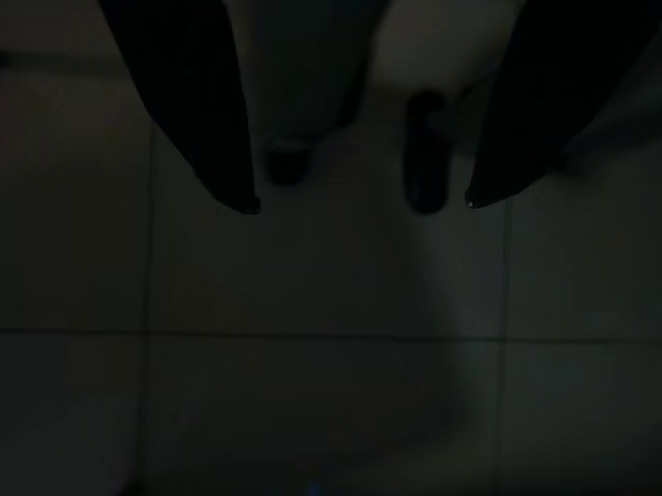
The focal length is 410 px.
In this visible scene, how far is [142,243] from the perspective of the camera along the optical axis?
65.7 centimetres

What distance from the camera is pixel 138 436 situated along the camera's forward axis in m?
0.678

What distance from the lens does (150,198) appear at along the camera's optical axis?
25.68 inches

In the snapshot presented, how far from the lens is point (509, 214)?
71.1cm

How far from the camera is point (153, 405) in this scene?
67.5 cm

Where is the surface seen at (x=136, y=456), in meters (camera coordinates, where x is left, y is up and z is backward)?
(0.328, -0.338, -0.681)

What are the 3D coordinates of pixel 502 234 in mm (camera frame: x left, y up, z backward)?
(-299, 38, -713)

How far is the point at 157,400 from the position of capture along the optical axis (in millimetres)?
675

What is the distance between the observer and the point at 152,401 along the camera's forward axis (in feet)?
2.214

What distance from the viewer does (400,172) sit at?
2.228 feet

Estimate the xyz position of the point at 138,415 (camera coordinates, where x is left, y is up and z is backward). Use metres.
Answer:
(0.322, -0.268, -0.675)

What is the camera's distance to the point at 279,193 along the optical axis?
2.165 ft
